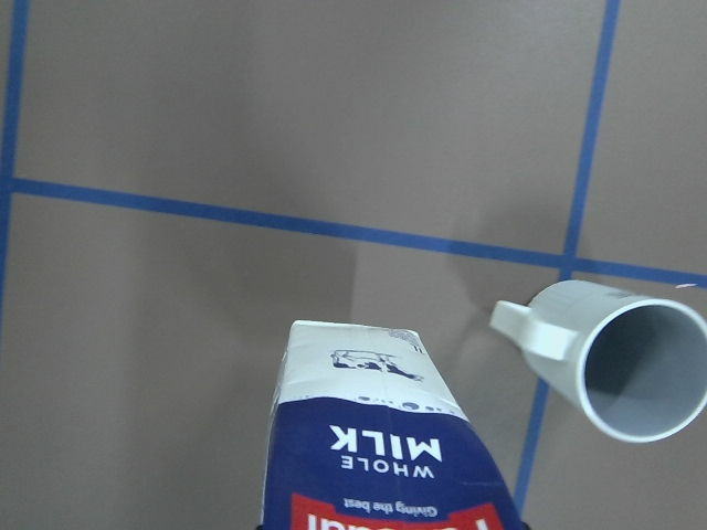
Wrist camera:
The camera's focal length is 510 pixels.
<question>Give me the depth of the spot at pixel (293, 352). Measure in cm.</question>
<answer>24.3 centimetres</answer>
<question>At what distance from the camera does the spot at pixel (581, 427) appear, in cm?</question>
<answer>39.5 centimetres</answer>
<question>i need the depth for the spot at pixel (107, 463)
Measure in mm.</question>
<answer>376 millimetres</answer>
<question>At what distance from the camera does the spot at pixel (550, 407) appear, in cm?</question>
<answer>39.2 centimetres</answer>
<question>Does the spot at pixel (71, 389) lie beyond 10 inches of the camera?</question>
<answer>Yes</answer>
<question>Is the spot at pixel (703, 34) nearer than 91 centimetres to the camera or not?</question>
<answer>Yes</answer>
